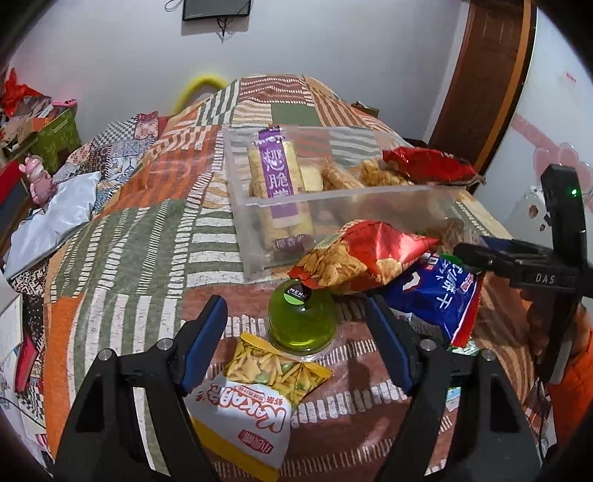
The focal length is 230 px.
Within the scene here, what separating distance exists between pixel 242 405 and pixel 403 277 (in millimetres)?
133

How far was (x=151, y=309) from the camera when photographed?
152mm

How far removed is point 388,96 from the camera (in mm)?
1569

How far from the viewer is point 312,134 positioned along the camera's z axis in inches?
11.56

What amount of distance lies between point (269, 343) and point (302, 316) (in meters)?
0.04

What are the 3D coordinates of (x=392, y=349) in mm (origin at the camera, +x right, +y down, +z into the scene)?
(37, 43, 75)

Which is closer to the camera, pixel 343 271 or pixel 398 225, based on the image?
pixel 343 271

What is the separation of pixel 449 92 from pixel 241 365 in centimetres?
253.6

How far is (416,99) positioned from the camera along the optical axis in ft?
5.37

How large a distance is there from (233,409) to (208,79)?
5.262 feet

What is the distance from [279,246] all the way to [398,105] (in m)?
2.14

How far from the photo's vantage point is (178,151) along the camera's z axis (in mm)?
331

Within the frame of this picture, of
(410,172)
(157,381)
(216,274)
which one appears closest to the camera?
(157,381)

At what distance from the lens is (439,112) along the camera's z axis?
1712mm

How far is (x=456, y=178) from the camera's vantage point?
0.17m

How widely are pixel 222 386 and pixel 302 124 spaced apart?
0.48 meters

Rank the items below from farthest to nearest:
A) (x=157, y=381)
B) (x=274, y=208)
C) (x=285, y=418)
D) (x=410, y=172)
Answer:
(x=410, y=172), (x=274, y=208), (x=285, y=418), (x=157, y=381)

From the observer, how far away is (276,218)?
0.513 feet

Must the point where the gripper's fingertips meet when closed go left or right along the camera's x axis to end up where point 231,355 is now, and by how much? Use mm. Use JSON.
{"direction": "left", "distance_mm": 46}

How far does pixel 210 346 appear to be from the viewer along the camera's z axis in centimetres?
8.4

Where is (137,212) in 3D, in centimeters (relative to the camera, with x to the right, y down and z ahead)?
(-19.2, -3.2, 22.4)

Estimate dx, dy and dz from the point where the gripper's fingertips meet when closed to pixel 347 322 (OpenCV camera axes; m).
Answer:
(0.037, 0.027, 0.029)

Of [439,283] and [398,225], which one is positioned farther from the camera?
[398,225]

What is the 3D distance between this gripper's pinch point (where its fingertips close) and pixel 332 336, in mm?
41

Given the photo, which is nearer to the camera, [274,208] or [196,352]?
[196,352]

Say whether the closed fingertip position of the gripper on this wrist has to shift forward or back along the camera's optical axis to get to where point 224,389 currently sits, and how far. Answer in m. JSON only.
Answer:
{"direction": "back", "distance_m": 0.019}

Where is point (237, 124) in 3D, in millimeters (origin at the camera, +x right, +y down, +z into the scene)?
(-122, -233, 408)
